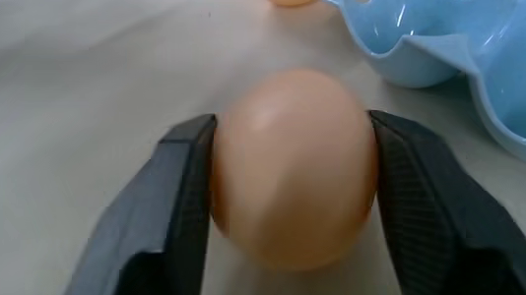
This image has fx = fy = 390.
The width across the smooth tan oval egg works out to 4 cm.
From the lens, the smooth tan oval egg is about 8 cm away.
